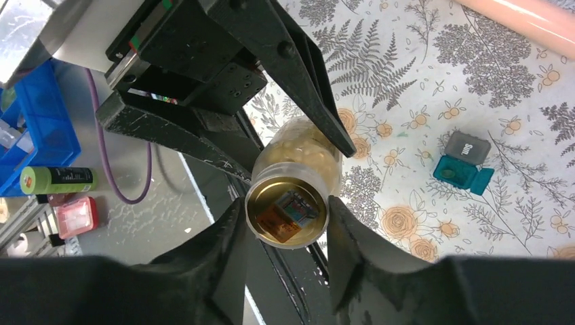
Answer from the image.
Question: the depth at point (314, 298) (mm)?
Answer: roughly 399 millimeters

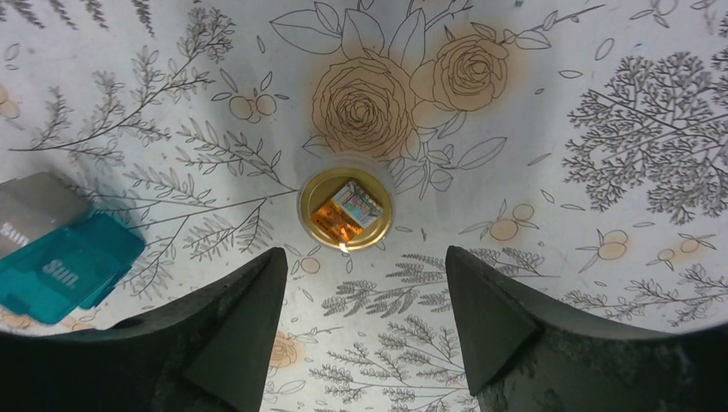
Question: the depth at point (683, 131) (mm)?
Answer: roughly 134 millimeters

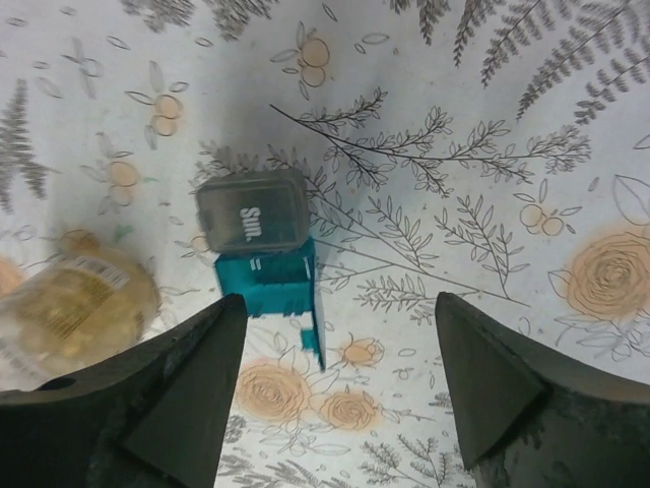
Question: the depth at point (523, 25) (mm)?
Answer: roughly 148 millimeters

